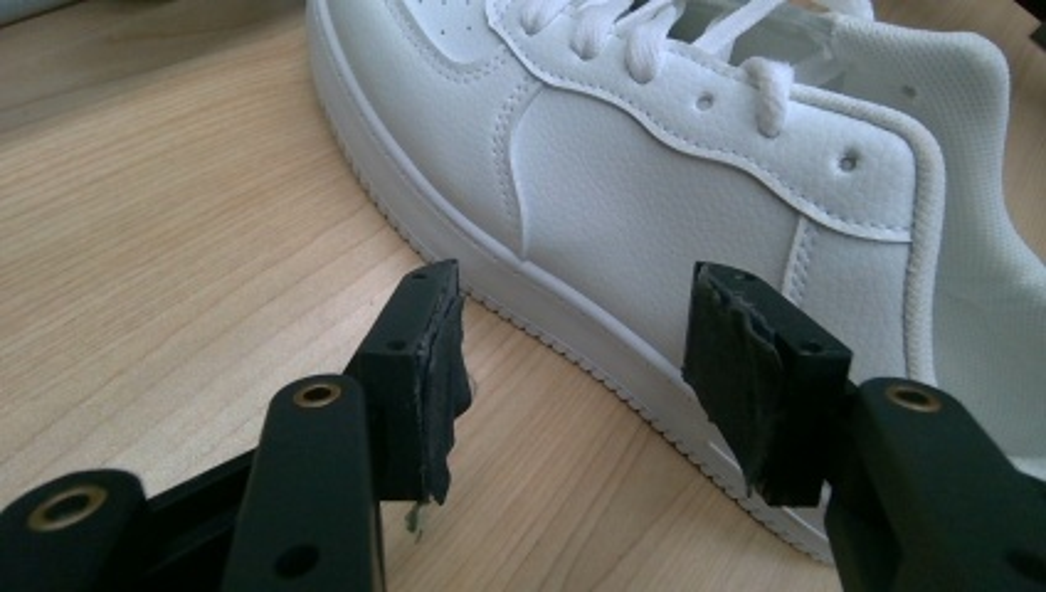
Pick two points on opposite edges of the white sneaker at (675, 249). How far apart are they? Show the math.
Real size ~ 17.1 cm
Opposite edges: (415, 249), (1025, 249)
Size in pixels = 1025 - 415 = 610 px
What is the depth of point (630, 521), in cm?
15.9
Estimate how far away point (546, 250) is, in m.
0.14
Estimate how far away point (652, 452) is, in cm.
17.0
